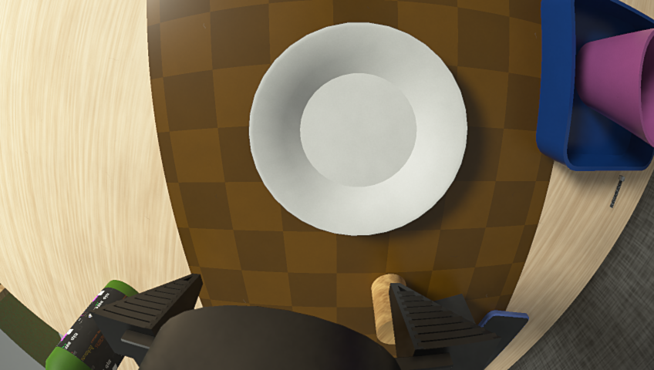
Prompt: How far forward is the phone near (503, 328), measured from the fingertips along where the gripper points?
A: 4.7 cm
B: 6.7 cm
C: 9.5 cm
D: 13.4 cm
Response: C

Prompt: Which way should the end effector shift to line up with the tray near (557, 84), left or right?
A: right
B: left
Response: A

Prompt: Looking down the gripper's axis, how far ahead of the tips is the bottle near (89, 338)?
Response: 2.2 cm

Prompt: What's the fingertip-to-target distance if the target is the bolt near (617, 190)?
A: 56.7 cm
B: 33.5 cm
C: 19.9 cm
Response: B

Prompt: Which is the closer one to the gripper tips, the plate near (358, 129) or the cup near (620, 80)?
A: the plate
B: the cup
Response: A

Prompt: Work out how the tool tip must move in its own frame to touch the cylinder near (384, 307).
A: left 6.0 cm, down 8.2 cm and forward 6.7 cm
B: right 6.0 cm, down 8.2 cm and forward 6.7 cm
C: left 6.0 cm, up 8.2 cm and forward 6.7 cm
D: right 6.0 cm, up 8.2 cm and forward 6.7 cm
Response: B

